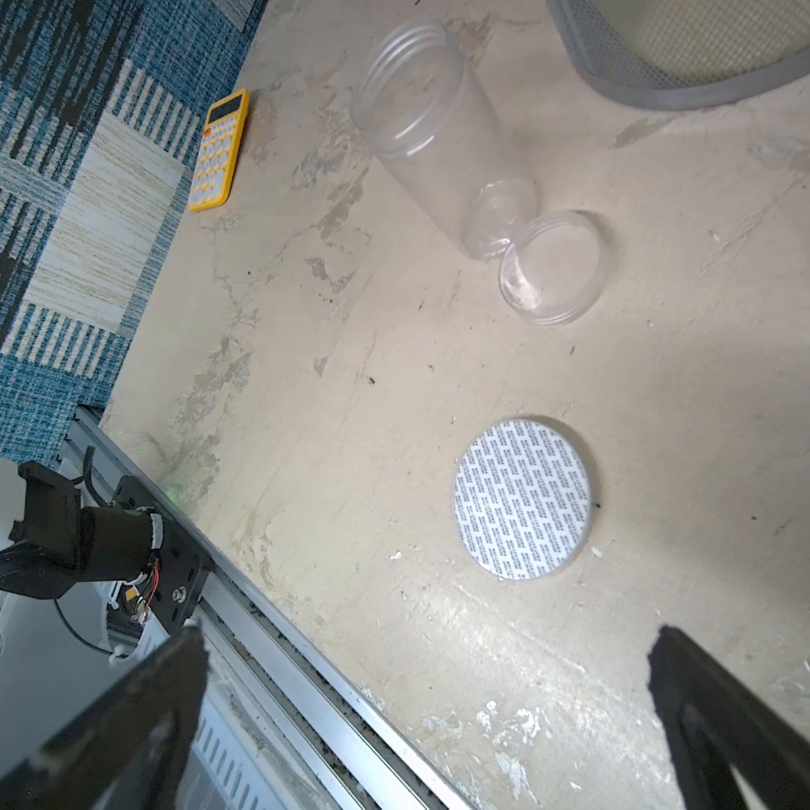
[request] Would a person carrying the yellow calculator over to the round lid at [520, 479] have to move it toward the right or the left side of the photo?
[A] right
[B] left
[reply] [A] right
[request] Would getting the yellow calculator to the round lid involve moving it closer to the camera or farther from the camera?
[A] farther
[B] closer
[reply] [B] closer
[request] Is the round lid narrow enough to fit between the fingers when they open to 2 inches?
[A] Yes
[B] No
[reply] [B] No
